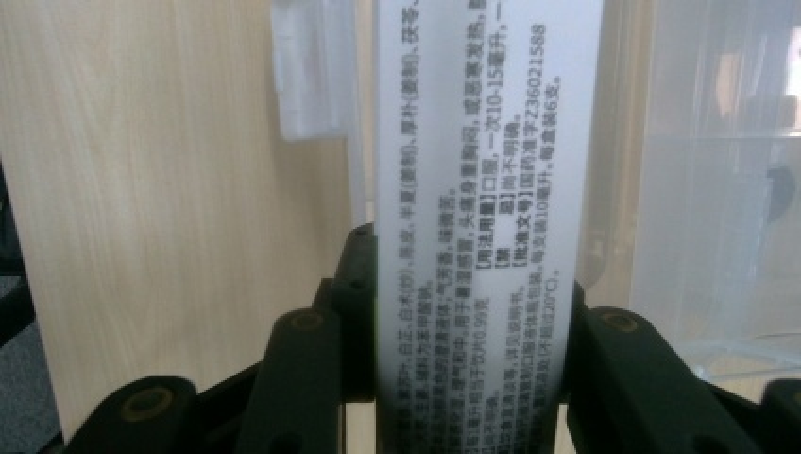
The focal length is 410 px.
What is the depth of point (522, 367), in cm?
6.8
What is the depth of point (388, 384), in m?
0.07
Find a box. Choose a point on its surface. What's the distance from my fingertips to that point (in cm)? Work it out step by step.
Where the fingertips would meet: pixel (432, 250), depth: about 11.2 cm
Box: pixel (486, 178), depth: about 6.0 cm
Ahead = object depth - fingertip depth = 6.0 - 11.2 = -5.2 cm
Right of the fingertips: about 0.4 cm
Down from the fingertips: about -1.4 cm
Distance = sqrt(ahead^2 + right^2 + down^2) = sqrt((-5.2)^2 + 0.4^2 + (-1.4)^2) = 5.4 cm
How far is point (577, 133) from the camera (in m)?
0.06
